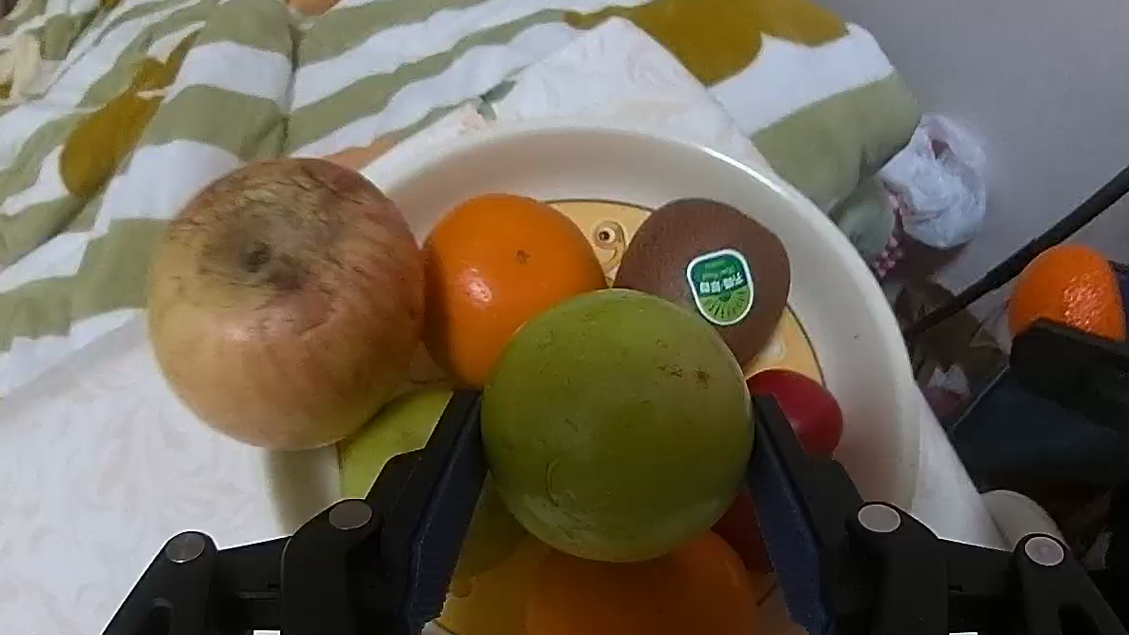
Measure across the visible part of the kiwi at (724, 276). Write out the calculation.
True size: about 5.0 cm
Opposite edges: (641, 224), (782, 313)
Apparent size = sqrt((782 - 641)^2 + (313 - 224)^2) = 167 px
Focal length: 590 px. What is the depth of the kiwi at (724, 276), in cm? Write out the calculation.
Distance = focal length * true size / apparent size = 590 * 5.0 / 167 = 17.7 cm
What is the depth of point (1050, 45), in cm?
44.9
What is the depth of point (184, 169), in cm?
37.1
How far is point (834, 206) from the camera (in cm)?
44.1
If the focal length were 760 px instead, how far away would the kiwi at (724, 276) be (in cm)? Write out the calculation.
Distance = focal length * true size / apparent size = 760 * 5.0 / 167 = 22.8 cm
